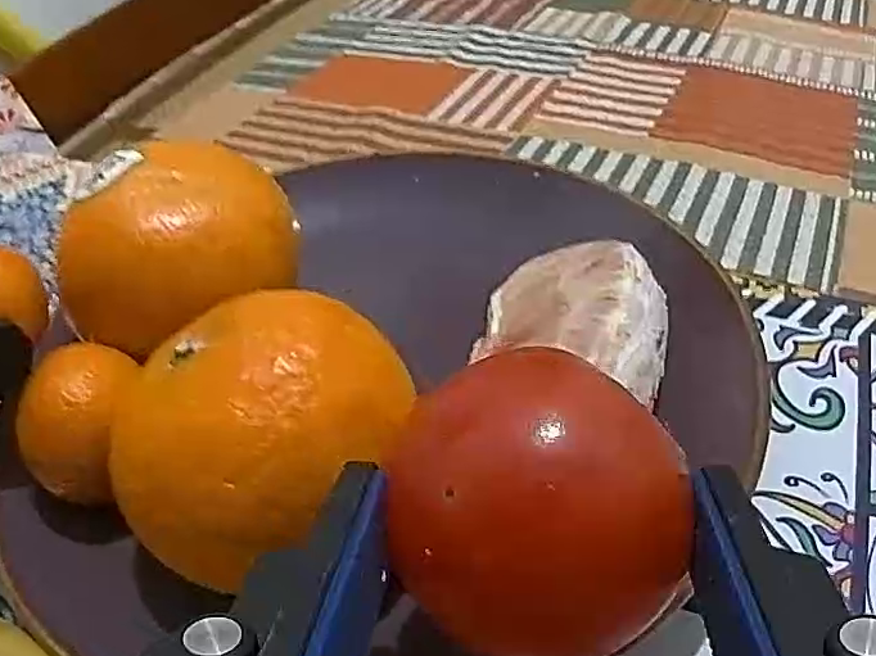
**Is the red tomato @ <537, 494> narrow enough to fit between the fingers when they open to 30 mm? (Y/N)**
N

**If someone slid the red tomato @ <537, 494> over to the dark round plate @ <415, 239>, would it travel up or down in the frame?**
up

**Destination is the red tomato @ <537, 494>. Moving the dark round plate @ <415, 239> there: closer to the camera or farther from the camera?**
closer

